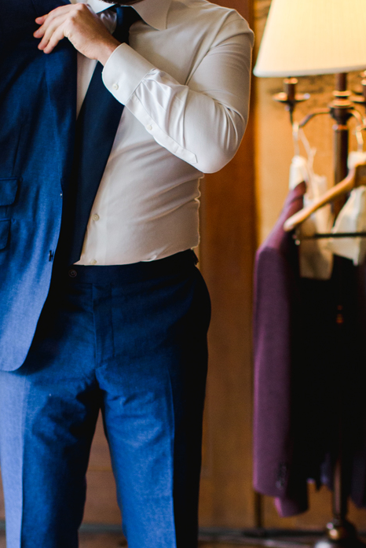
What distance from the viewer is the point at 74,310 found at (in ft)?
6.62

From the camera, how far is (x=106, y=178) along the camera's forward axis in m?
2.00

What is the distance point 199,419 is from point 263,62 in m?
1.03

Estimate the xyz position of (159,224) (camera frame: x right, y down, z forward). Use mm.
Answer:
(-43, -89, 2039)

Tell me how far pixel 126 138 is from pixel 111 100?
7 cm

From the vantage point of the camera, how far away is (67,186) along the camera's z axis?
1957 mm

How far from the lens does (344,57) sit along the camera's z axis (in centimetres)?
267

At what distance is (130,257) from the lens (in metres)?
2.02

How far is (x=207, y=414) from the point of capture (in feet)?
11.0

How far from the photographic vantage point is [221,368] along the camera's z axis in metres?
3.35

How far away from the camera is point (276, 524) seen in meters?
3.40

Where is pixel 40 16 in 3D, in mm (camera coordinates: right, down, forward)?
(-254, -458, 2019)

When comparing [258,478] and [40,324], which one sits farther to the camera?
[258,478]

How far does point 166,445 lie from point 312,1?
1.20 m

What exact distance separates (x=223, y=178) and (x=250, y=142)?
129 mm

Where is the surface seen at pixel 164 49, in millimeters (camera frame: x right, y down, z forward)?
(-34, -400, 2038)

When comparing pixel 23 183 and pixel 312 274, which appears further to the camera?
pixel 312 274

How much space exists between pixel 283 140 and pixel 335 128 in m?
0.35

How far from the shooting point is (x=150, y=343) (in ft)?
6.70

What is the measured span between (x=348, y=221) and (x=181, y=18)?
1018 mm
